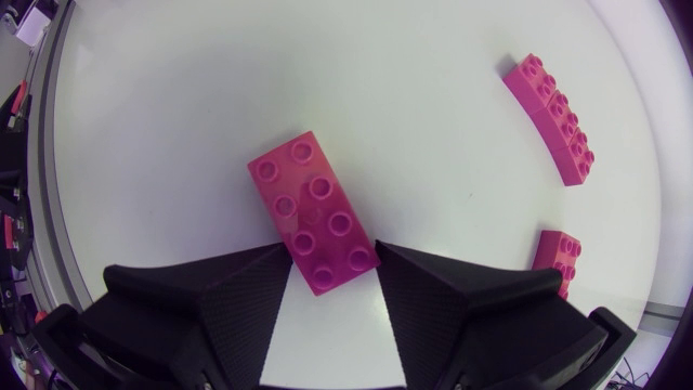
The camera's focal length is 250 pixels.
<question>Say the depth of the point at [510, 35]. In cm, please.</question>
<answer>13.7</answer>
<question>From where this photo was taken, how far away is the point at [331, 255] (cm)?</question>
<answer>12.1</answer>
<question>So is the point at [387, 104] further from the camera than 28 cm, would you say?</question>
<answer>no</answer>
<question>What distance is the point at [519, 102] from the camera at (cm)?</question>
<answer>12.9</answer>
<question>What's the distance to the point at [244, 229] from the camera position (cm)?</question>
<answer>11.4</answer>
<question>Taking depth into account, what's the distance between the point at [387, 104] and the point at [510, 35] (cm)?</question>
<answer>14.1</answer>
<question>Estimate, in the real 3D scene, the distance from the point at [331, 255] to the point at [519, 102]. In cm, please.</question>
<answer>15.7</answer>
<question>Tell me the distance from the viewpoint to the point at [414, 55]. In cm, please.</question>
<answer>12.8</answer>
